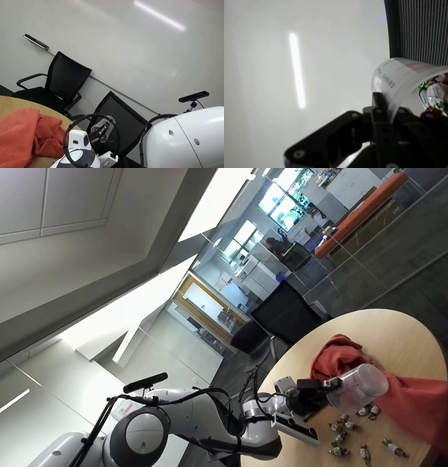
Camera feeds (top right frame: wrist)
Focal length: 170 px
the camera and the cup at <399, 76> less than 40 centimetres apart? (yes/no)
yes
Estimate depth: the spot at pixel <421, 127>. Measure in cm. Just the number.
9.6
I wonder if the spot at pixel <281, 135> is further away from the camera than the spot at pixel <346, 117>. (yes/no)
yes
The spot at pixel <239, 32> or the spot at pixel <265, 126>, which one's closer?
spot at pixel <239, 32>
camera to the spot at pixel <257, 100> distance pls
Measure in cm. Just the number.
99.7
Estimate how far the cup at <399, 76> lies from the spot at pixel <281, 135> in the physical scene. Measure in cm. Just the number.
105.4
